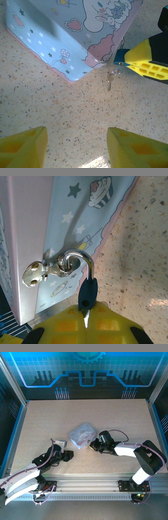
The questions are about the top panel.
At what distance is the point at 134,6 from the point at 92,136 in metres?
0.20

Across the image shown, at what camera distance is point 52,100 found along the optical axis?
17.7cm

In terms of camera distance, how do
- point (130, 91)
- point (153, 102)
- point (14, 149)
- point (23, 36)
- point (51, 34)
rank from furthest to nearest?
point (153, 102)
point (130, 91)
point (23, 36)
point (51, 34)
point (14, 149)

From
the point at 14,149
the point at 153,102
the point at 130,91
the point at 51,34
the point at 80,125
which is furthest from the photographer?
the point at 153,102

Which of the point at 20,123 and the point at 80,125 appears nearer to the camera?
the point at 20,123

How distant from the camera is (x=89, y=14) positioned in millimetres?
149

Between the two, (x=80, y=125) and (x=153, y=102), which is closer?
(x=80, y=125)

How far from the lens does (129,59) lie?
195 millimetres

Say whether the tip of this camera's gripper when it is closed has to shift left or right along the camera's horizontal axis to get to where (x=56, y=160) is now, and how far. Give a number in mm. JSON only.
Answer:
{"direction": "left", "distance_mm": 28}

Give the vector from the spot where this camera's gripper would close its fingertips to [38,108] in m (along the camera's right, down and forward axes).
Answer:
(-0.052, -0.004, 0.072)

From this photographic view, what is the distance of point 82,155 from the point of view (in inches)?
6.85

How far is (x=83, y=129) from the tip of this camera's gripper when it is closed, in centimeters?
9.7

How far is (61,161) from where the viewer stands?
159mm

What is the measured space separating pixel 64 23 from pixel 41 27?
25 millimetres

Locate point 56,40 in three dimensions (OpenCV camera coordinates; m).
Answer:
(-0.028, -0.044, 0.138)

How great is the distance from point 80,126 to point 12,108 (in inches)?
3.54

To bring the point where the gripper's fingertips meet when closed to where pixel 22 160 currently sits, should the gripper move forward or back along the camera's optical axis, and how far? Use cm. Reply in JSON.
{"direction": "back", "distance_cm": 3.9}

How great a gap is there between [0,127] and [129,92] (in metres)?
0.21

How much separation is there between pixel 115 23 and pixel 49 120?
14.4 centimetres

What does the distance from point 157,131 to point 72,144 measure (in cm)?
17.1

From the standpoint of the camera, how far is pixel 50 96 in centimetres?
17.7

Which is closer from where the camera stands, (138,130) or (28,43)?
(28,43)

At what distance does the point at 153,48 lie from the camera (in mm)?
178

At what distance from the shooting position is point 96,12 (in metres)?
0.16

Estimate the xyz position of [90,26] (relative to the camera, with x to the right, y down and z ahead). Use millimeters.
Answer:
(7, -60, 143)

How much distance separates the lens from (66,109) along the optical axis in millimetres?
182

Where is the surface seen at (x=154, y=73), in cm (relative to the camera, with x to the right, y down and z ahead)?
(9.8, -1.5, 19.4)
